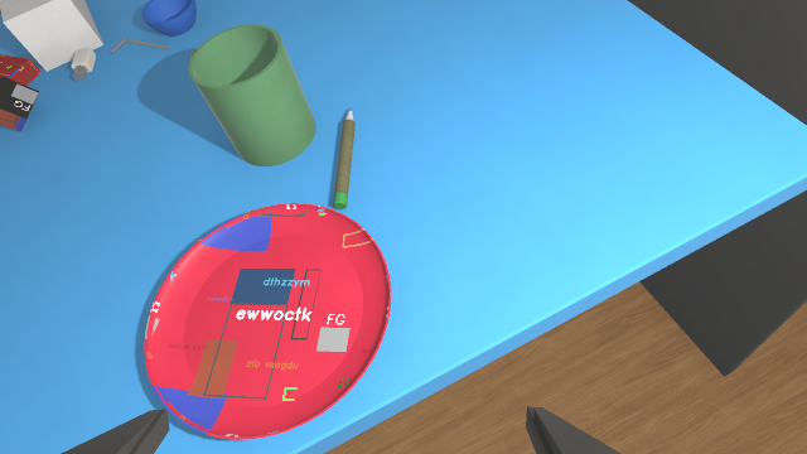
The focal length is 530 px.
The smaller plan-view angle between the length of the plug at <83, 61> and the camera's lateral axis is 81 degrees.
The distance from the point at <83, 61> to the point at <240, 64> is 25 cm.
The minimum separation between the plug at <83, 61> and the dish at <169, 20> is 7 cm.
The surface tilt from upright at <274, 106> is 0 degrees.
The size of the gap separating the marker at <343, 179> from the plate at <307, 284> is 1 cm.
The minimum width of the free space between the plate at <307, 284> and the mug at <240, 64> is 6 cm.
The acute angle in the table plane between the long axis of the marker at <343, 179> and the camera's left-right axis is 89 degrees.
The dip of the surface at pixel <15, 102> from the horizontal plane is 50 degrees.
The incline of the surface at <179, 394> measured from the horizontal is 25 degrees.
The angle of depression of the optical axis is 55 degrees.
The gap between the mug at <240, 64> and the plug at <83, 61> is 20 cm.
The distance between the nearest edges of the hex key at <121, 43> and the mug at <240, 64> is 15 cm.
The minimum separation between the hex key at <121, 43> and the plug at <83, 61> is 2 cm.
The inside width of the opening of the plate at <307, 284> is 18 cm.
